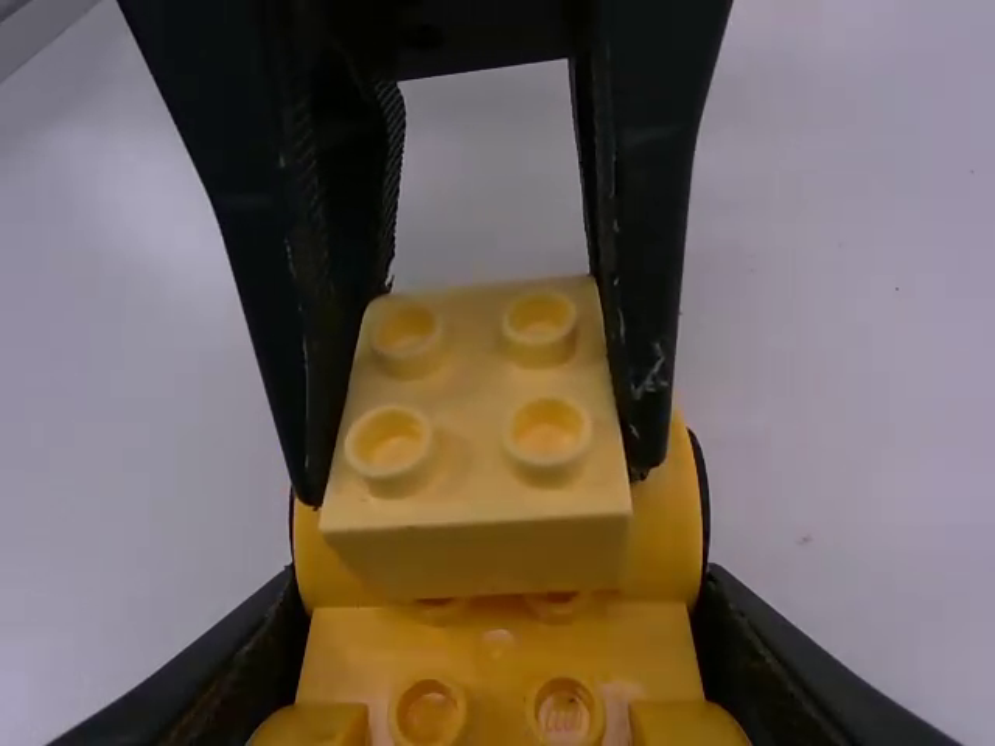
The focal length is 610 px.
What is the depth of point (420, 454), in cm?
6.4
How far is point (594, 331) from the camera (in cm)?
7.6
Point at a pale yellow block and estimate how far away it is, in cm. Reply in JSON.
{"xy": [479, 443], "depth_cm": 6.7}
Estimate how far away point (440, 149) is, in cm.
20.2
